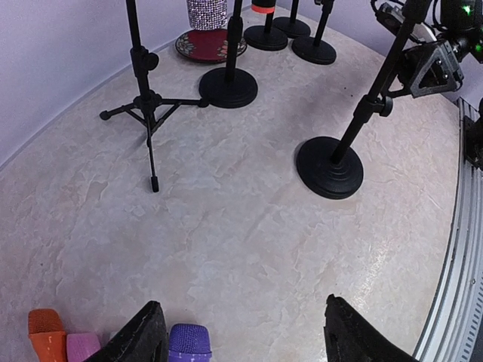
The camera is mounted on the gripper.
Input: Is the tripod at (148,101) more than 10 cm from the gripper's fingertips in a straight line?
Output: yes
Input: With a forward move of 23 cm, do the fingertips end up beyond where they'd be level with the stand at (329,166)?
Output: no
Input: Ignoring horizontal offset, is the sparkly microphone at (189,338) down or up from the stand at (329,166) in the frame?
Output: down
